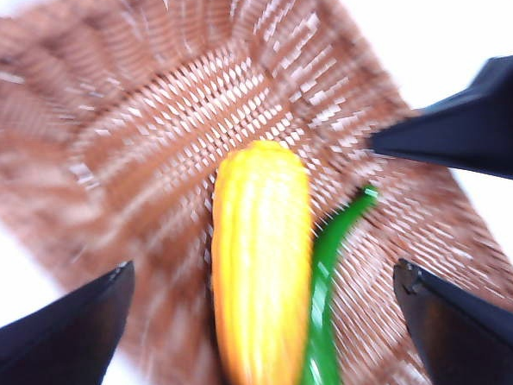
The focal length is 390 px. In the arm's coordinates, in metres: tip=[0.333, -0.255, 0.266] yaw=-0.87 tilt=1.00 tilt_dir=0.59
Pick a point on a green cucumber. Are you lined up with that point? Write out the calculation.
Green cucumber: at (328, 280)
Spot straight below the gripper: (240, 339)
Gap right in the image ≈ 0.053 m
Gap up in the image ≈ 0.039 m
Image right, in the arm's axes = (cos(yaw), sin(yaw)) = (cos(-0.87), sin(-0.87)) = (0.645, -0.764)
Image up, in the arm's axes = (-sin(yaw), cos(yaw)) = (0.764, 0.645)
Move = gap right × image right + gap up × image up = 0.053 × (0.645, -0.764) + 0.039 × (0.764, 0.645) = (0.064, -0.015) m
Target = tip + move = (0.333, -0.255) + (0.064, -0.015) = (0.397, -0.270) m
Distance to move = √(0.064² + (-0.015)²) = 0.066 m
Lined up (within 0.02 m)? 0.066 ≥ 0.02, so no
